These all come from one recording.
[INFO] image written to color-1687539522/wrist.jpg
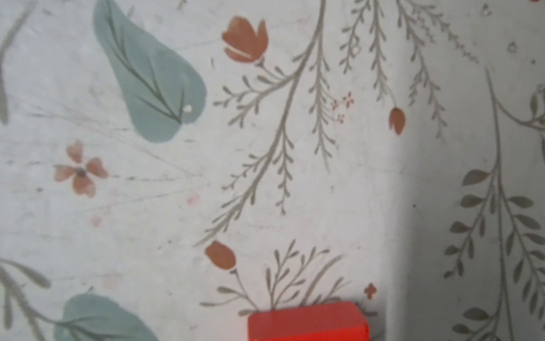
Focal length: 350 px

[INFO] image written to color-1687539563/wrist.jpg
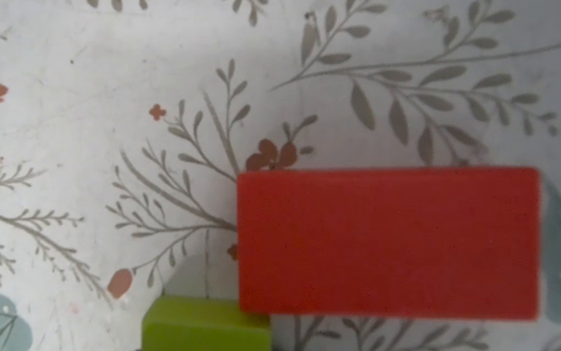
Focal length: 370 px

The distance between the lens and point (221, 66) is 9.4 cm.
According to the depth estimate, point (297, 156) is 9.6 cm from the camera.
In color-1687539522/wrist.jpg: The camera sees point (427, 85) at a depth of 10.3 cm.
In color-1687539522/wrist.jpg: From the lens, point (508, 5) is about 10.7 cm away.
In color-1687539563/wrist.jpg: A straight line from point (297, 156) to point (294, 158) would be 0.1 cm long.
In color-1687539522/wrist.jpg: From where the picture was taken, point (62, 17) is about 8.9 cm away.
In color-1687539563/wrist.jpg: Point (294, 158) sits 9.6 cm from the camera.
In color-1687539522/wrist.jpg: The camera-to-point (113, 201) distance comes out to 9.1 cm.
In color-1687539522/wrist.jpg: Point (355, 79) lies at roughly 10.0 cm from the camera.
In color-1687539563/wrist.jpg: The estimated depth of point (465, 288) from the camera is 8.4 cm.
